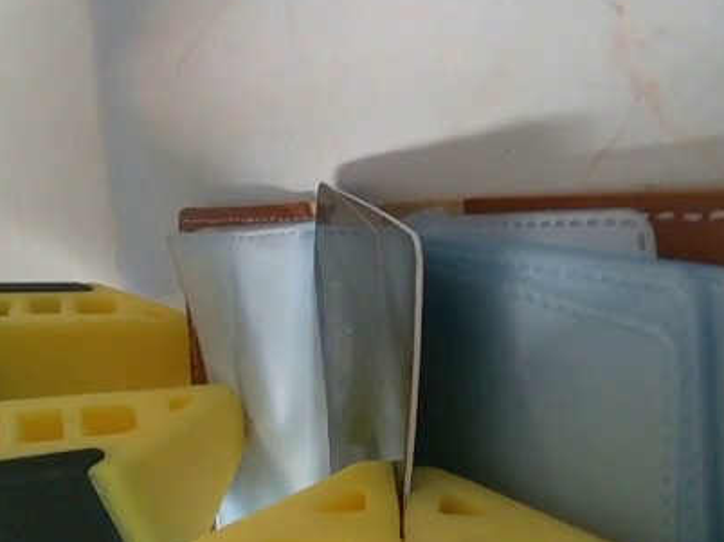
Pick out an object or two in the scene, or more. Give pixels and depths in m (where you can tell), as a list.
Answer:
- grey card (368, 348): 0.107 m
- blue sleeves (598, 379): 0.075 m
- clear sleeve (253, 361)

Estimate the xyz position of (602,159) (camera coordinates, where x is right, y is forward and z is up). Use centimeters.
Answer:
(2.7, 7.9, 1.3)

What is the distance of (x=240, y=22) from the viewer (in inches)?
5.78

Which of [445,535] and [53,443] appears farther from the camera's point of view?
[53,443]

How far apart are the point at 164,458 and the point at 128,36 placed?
0.129m

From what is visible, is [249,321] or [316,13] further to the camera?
[249,321]

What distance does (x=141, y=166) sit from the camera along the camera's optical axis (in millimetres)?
213

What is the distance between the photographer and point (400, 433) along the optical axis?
9.2cm

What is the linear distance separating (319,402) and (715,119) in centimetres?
8.9

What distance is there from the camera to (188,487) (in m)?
0.138

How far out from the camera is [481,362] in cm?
9.0

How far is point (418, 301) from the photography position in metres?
0.088

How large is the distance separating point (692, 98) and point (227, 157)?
113 millimetres

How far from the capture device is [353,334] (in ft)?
0.373

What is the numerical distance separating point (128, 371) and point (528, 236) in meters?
0.128

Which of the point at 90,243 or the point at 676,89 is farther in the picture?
the point at 90,243

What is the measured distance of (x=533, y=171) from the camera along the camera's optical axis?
0.088 metres

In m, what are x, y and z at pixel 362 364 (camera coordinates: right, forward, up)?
(0.000, 0.110, -0.014)
